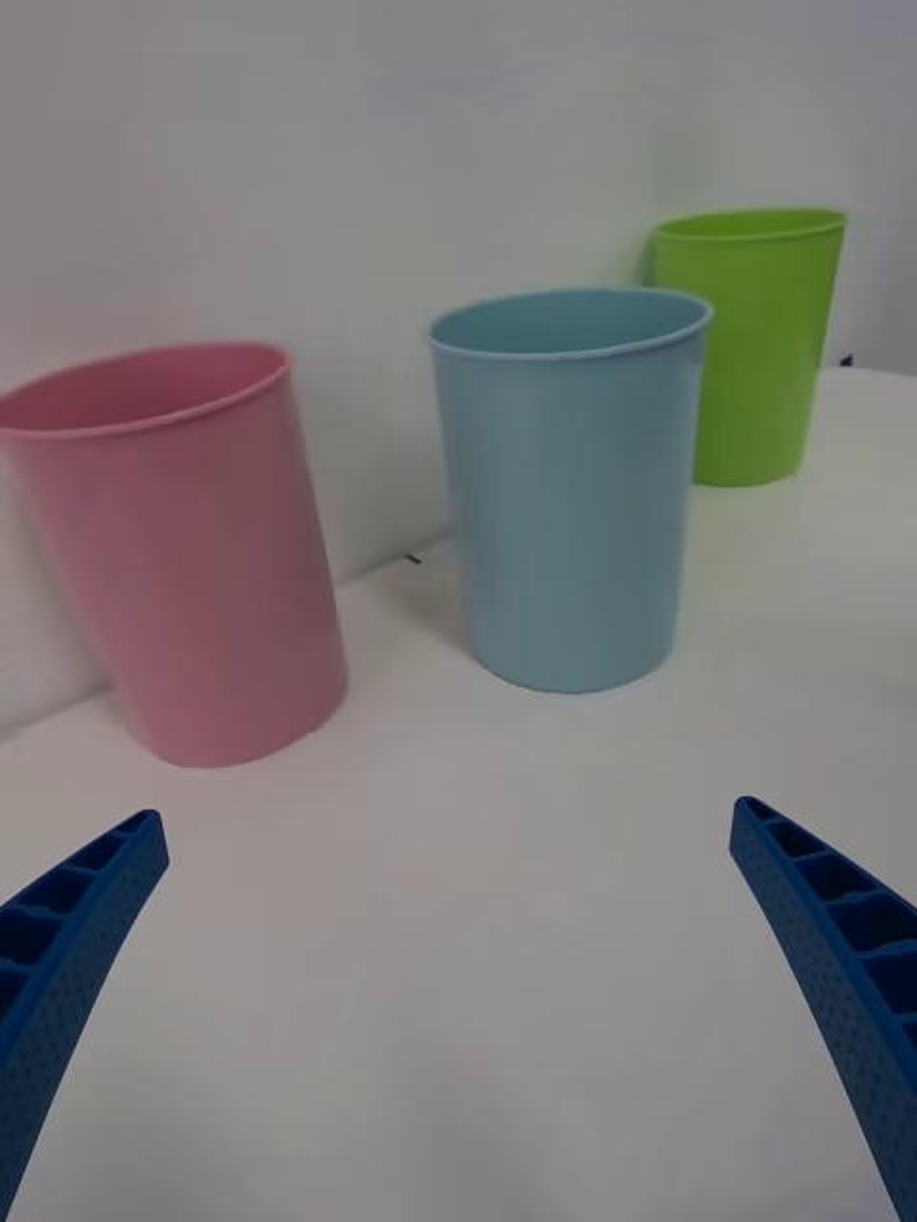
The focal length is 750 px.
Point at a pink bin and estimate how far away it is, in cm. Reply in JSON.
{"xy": [180, 552], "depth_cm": 39.9}
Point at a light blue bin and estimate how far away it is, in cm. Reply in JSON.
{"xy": [568, 485], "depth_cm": 41.5}
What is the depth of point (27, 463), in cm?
37.9
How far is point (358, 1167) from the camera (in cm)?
28.3
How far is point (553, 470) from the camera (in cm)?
41.0
